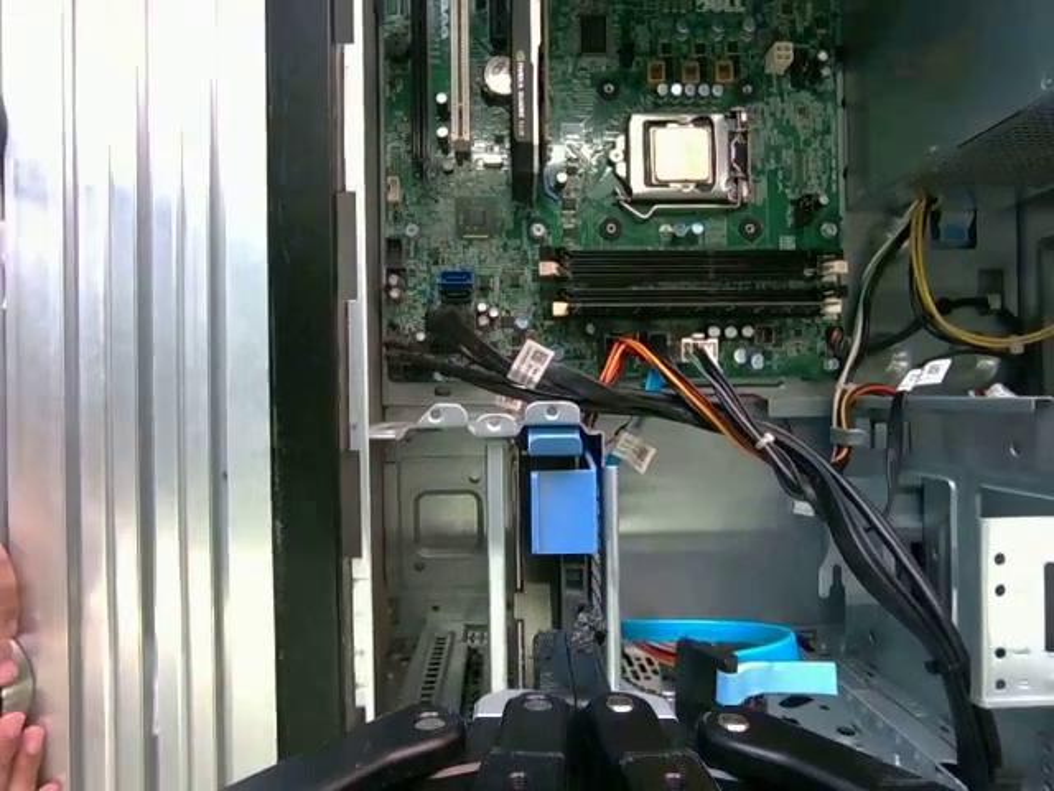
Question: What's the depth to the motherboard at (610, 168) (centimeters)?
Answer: 34.7 cm

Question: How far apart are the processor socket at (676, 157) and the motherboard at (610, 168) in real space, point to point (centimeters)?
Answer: 3.5 cm

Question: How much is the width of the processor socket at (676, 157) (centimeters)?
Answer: 4.8 cm

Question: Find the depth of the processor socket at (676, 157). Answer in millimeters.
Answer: 344 mm

